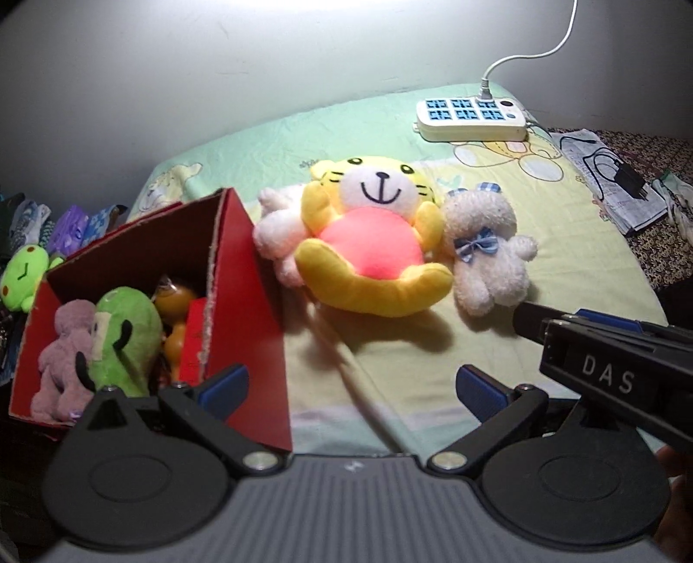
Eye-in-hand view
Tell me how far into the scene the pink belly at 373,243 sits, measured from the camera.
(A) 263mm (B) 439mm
A
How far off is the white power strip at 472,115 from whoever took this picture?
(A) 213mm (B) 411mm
B
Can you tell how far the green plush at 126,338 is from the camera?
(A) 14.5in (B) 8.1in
B
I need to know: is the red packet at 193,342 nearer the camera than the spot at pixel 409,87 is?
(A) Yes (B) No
A
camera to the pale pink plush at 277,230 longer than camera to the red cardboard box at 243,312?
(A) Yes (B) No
A
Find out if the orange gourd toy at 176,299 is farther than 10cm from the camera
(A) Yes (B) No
A
